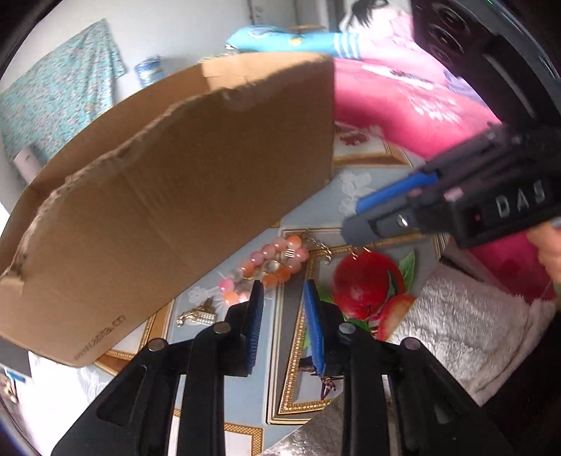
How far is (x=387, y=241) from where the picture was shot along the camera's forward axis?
0.140 metres

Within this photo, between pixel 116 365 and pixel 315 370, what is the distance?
0.471 ft

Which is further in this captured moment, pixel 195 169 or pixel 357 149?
pixel 357 149

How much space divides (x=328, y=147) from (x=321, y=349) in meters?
0.128

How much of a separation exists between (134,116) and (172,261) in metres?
0.218

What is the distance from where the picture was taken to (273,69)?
5.33 inches

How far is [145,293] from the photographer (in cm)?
11.4

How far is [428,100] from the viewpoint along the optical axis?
0.778ft

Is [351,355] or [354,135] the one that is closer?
[351,355]

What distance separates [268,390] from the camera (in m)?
0.096

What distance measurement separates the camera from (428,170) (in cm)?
9.9

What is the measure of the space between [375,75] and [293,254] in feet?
1.441

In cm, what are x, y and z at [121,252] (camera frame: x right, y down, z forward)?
(-8.2, 0.8, 8.9)

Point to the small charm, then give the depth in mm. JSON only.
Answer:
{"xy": [198, 314], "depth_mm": 127}

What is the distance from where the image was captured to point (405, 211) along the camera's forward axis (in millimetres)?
75

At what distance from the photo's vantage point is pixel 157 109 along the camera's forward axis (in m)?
0.211

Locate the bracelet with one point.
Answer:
(270, 267)

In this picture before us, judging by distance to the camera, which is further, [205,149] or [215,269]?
[215,269]

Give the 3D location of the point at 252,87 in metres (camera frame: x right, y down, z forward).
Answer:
(-0.013, -0.068, 0.080)
